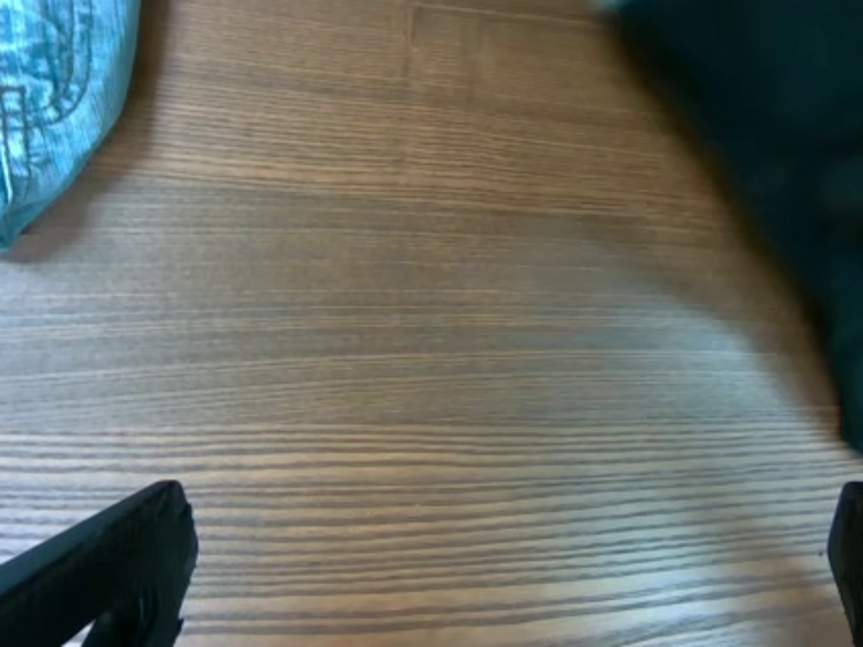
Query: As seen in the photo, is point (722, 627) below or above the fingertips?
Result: below
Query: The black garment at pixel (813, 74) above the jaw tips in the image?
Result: yes
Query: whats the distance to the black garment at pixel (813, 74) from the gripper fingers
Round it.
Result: 40 centimeters
